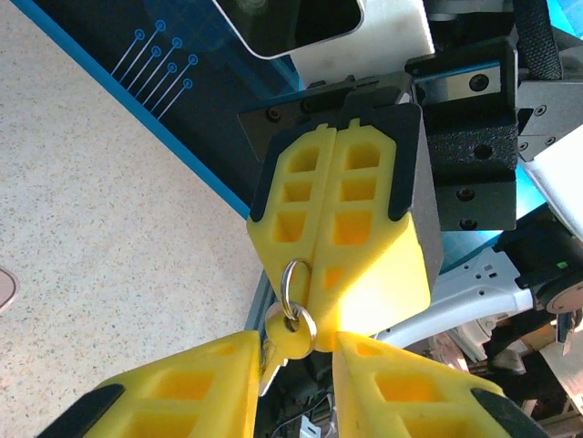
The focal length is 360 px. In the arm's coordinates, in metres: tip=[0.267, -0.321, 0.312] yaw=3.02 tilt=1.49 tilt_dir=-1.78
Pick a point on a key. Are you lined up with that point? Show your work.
Key: pixel (293, 340)
Going straight down, the gripper lands at: (296, 348)
Offset right in the picture ≈ -0.005 m
Offset up in the picture ≈ -0.002 m
Picture right, in the arm's axes = (cos(yaw), sin(yaw)) = (cos(3.02), sin(3.02)) = (-0.993, 0.121)
Picture up, in the arm's axes = (-sin(yaw), cos(yaw)) = (-0.121, -0.993)
Move = offset right * picture right + offset up * picture up = -0.005 * (-0.993, 0.121) + (-0.002) * (-0.121, -0.993) = (0.005, 0.001) m
New position = tip + move = (0.267, -0.321) + (0.005, 0.001) = (0.272, -0.320) m
Length of the move = sqrt(0.005^2 + 0.001^2) = 0.005 m
Lined up (within 0.02 m)? 0.005 < 0.02, so yes
